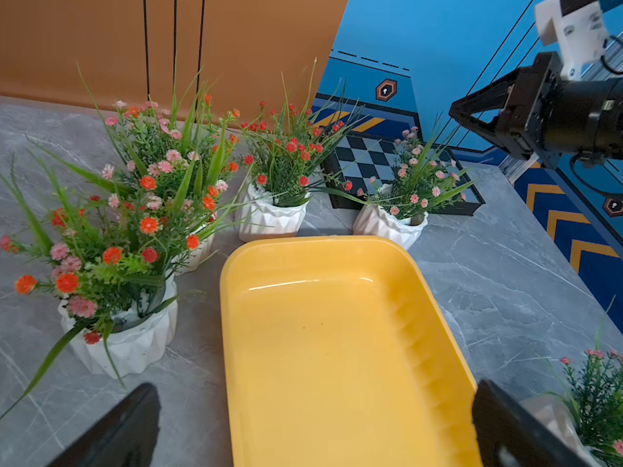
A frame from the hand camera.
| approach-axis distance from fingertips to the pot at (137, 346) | 13.2 cm. |
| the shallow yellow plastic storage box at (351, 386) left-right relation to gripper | Right. |
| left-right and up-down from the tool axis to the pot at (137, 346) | Left by 15.0 cm / down by 12.4 cm. |
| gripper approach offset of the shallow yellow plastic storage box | 18.2 cm. |
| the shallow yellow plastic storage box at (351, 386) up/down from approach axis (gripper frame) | Down by 23.7 cm. |
